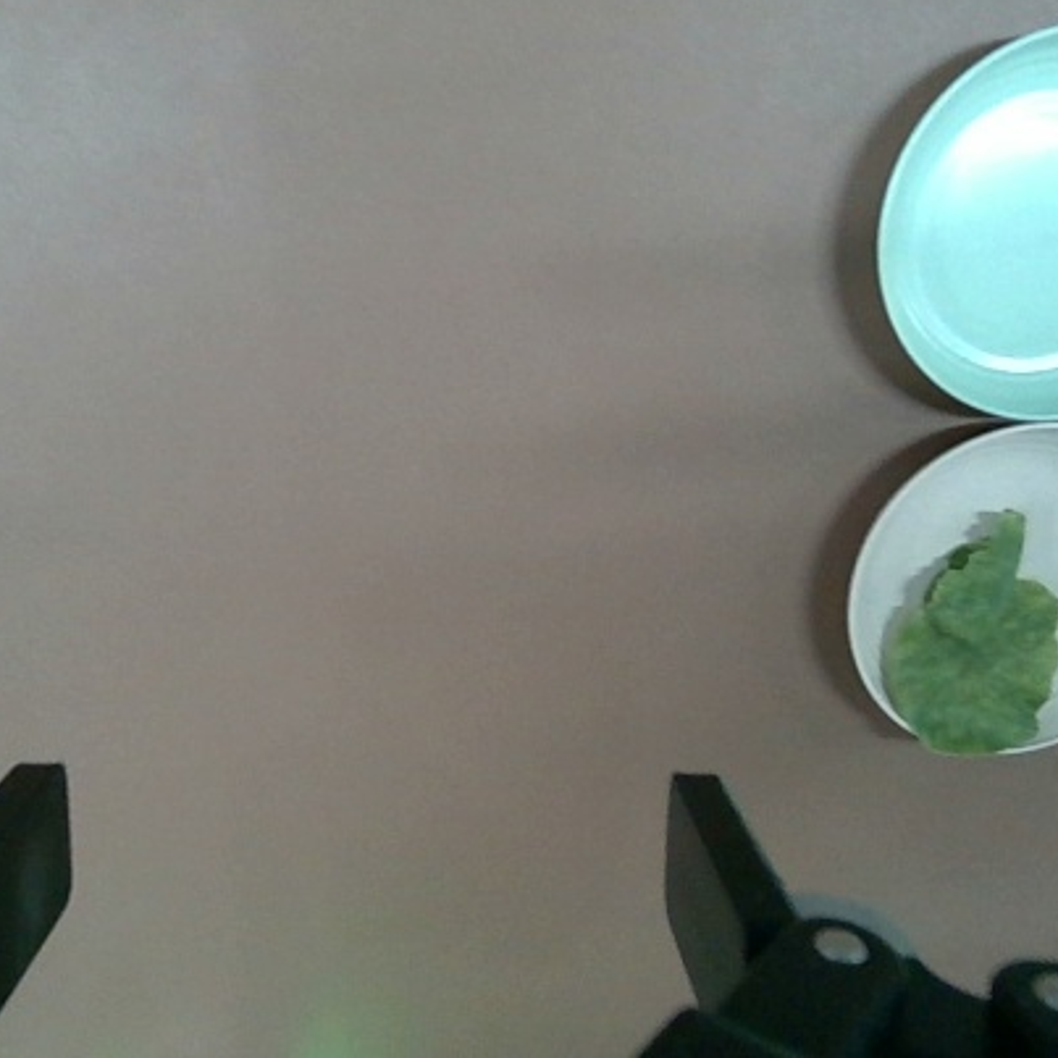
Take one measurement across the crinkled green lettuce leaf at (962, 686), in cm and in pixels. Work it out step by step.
Physical span ≈ 11.0 cm
Edges: (924, 742), (1035, 583)
Apparent span = √((1035 - 924)² + (742 - 583)²) = 194 px
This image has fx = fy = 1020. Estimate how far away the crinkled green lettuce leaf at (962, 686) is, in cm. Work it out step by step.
Depth = focal length · physical span / apparent span = 1020 · 11.0 / 194 = 57.8 cm
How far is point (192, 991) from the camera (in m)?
0.636
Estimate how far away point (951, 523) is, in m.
0.570
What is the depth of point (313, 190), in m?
0.516
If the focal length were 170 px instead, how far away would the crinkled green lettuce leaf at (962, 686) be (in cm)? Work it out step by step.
Depth = focal length · physical span / apparent span = 170 · 11.0 / 194 = 9.6 cm
